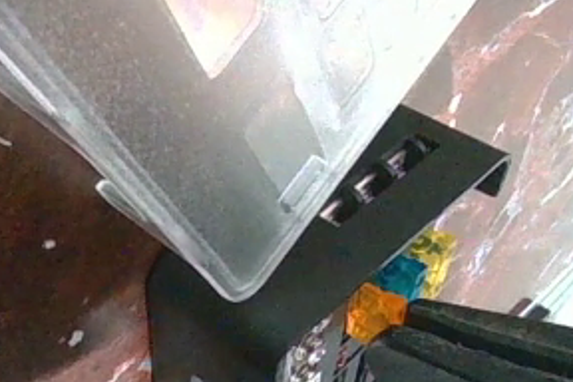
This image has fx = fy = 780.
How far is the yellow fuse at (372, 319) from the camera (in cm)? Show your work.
Real size ≈ 1.2 cm
Endpoints: (364, 343), (384, 291)
Apparent size = sqrt((384 - 364)^2 + (343 - 291)^2) = 56 px
Distance = focal length * real size / apparent size = 780 * 1.2 / 56 = 16.7 cm
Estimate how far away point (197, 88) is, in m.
0.097
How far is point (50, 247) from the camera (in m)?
0.124
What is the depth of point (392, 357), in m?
0.162
